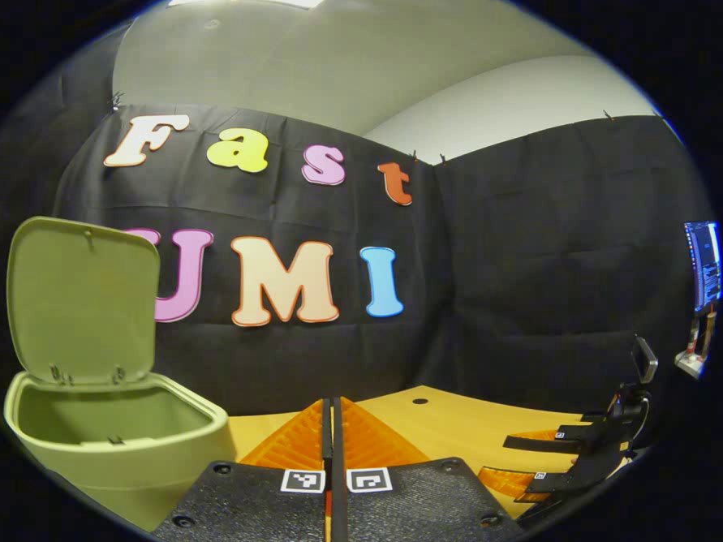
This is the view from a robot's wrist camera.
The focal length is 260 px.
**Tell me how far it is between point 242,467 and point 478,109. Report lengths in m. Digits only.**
2.066

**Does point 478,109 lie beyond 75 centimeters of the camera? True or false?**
True

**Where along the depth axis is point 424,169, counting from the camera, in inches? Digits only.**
51.5

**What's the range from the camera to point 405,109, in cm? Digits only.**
188.8

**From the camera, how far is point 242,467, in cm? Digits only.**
5.8

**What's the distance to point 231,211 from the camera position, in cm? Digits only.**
69.4

